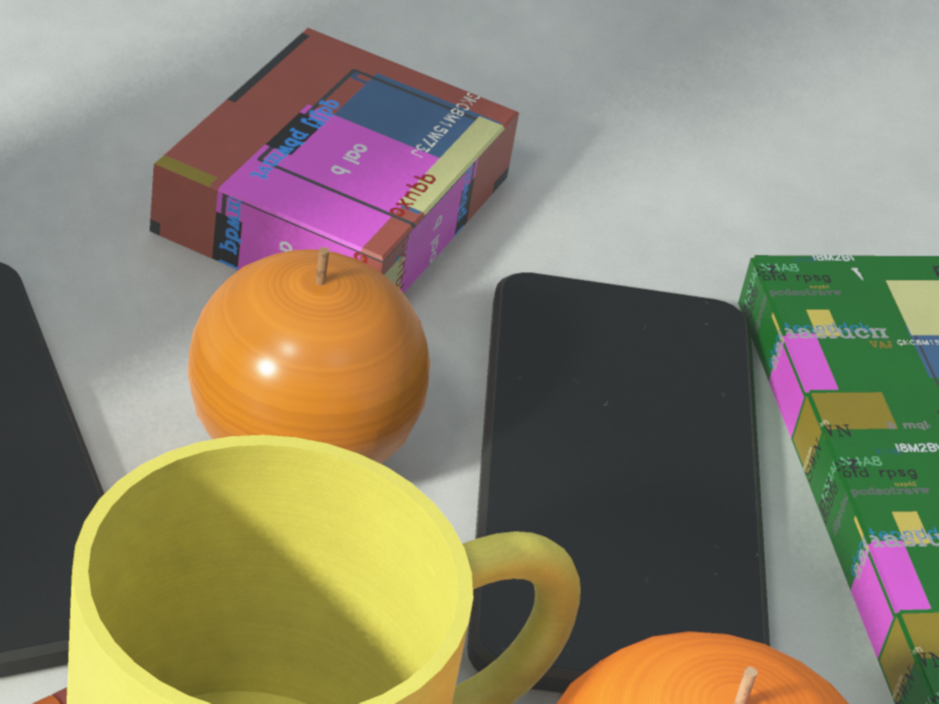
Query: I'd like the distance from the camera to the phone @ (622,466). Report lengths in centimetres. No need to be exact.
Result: 61 cm
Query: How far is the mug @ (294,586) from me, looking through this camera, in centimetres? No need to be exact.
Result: 51 cm
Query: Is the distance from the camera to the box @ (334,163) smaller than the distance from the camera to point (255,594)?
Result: no
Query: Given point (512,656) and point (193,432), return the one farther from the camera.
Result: point (193,432)
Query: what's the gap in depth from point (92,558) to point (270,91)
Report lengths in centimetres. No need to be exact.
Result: 22 cm
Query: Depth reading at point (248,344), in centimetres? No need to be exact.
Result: 56 cm
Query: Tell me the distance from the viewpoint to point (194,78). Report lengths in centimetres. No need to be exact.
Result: 73 cm
